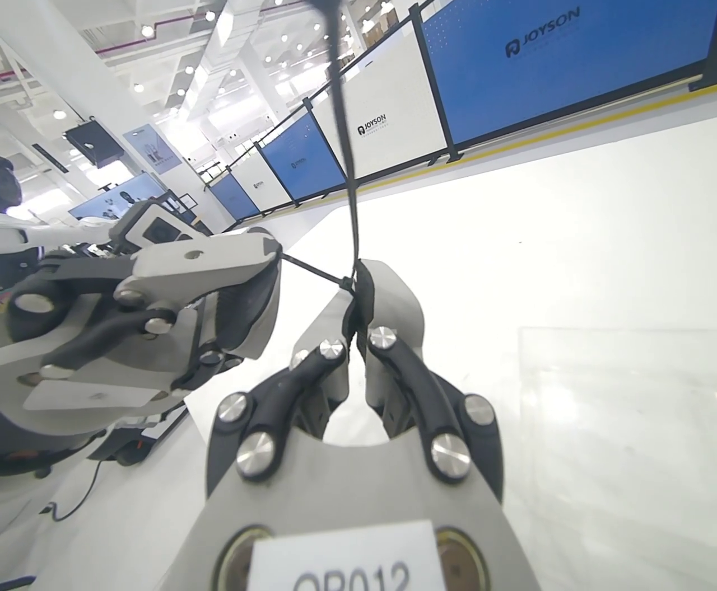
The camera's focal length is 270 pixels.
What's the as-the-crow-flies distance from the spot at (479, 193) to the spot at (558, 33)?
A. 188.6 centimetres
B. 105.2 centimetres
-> A
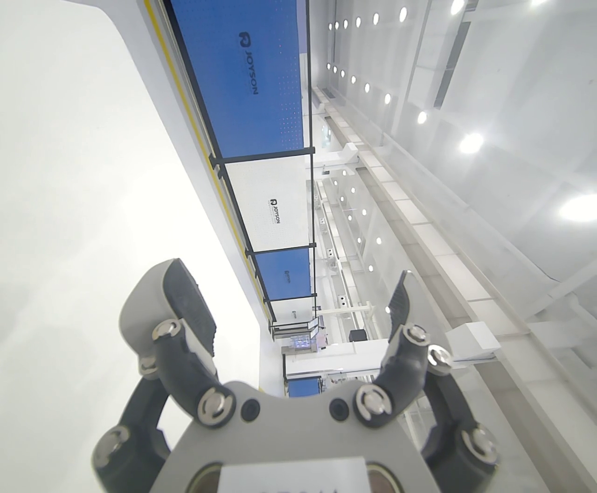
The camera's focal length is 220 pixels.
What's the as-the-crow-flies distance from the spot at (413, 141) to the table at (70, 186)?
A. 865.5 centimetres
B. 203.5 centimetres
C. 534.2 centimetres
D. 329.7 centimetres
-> C
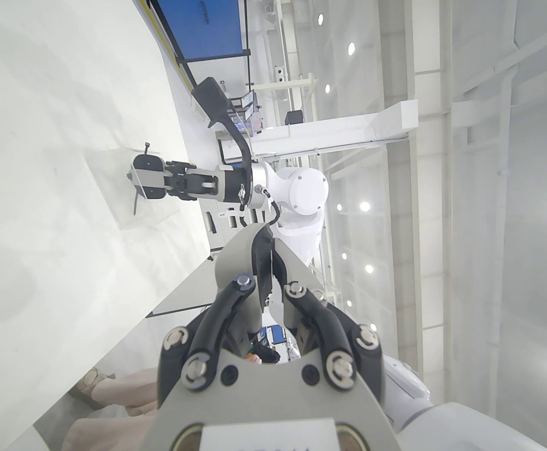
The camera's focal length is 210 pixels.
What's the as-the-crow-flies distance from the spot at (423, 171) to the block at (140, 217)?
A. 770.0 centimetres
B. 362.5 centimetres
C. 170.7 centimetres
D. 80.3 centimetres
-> B
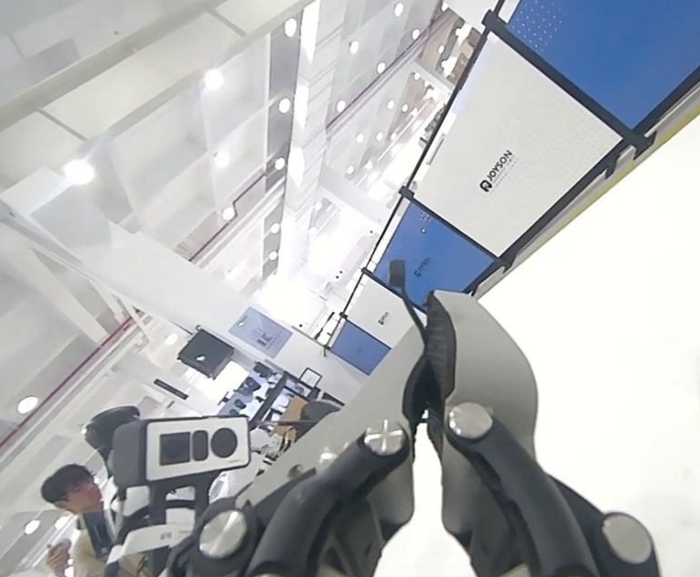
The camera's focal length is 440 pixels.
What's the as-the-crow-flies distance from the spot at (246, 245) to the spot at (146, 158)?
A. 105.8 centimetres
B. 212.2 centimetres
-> B
